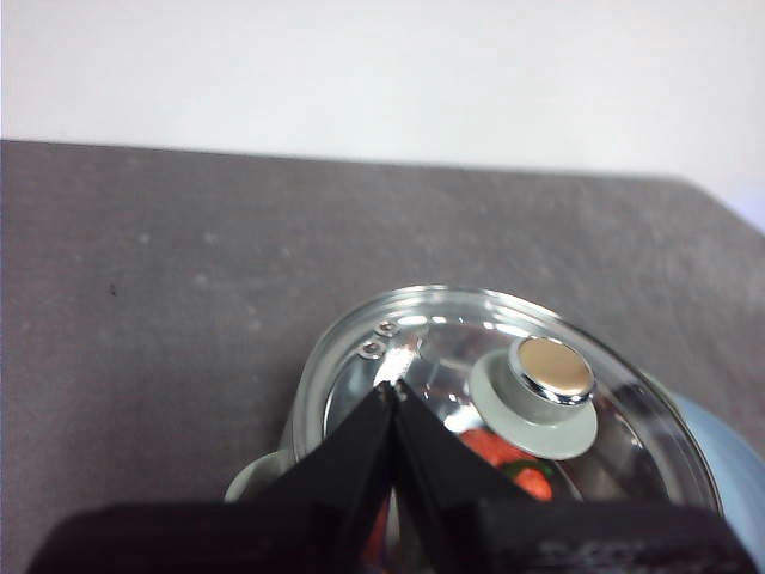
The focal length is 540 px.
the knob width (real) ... 6cm.
